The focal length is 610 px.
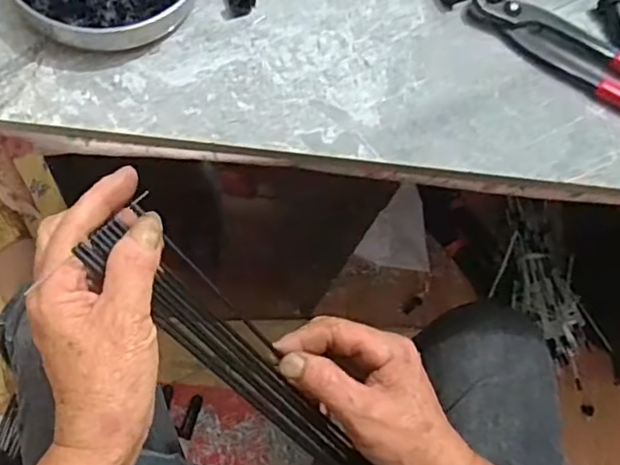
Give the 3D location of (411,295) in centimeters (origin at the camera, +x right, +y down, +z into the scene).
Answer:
(18.7, 13.2, 126.1)

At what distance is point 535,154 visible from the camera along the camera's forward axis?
449 millimetres

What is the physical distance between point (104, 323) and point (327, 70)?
25.2 cm

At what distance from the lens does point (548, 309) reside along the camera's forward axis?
124.2 cm

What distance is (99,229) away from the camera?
0.309m

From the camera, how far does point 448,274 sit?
1.289m

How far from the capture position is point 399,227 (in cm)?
126.0

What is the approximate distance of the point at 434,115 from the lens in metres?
0.449

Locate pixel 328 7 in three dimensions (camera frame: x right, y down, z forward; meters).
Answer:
(0.007, -0.157, 0.470)

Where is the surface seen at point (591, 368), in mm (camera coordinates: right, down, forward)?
(512, 266, 1239)

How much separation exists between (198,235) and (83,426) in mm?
987

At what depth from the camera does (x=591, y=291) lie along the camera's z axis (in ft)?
4.369

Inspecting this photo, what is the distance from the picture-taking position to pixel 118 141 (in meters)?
0.409

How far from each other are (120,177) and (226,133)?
0.375 feet

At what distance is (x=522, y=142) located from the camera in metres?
0.451
